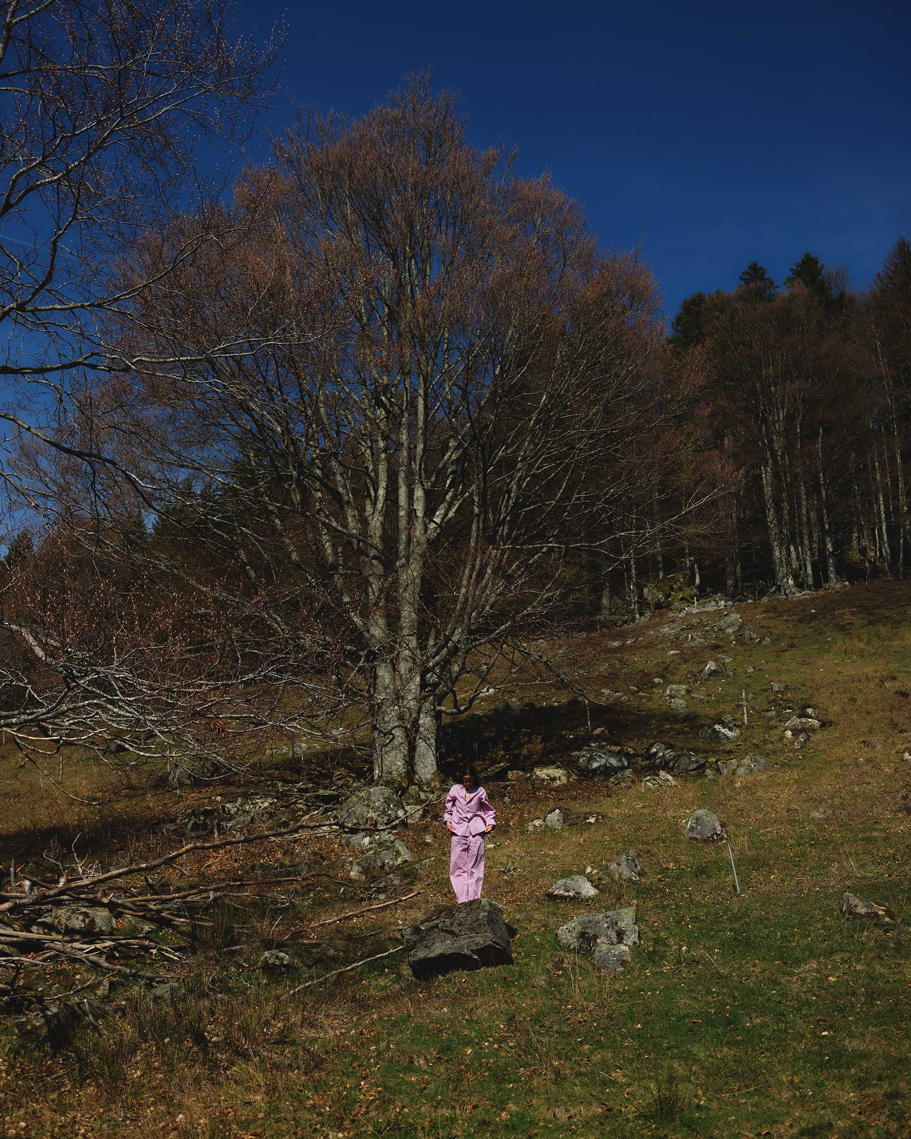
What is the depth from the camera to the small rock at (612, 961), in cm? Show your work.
Opposite edges: (590, 959), (630, 959)
Physical span across the line of sight ≈ 39.7 cm
Apparent span = 630 - 590 = 40 px
Focal length ≈ 750 px
Depth = focal length × physical span / apparent span = 750 × 39.7 / 40 = 744.4 cm
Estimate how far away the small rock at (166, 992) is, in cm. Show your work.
Opposite edges: (145, 994), (183, 989)
Physical span across the line of sight ≈ 34.3 cm
Apparent span = √((183 - 145)² + (994 - 989)²) = 38 px
Depth = focal length × physical span / apparent span = 750 × 34.3 / 38 = 677.0 cm
